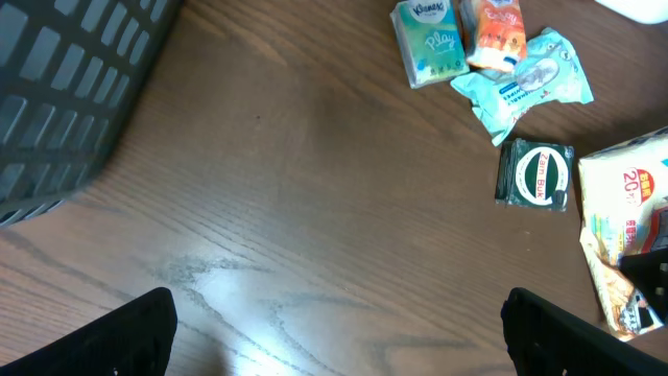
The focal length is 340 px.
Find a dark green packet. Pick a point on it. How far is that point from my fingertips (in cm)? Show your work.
Where the fingertips would meet: at (333, 308), depth ≈ 9.5 cm
Dark green packet: at (537, 162), depth ≈ 32.2 cm
Ahead = object depth - fingertip depth = 32.2 - 9.5 = 22.7 cm
Right of the fingertips ≈ 19.2 cm
Down from the fingertips ≈ -5.9 cm
Distance = √(ahead² + right² + down²) = √(22.7² + 19.2² + (-5.9)²) = 30.3 cm
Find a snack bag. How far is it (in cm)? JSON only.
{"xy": [493, 21], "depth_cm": 28.8}
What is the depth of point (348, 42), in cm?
32.0
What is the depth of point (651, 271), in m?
0.301
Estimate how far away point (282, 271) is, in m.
0.319
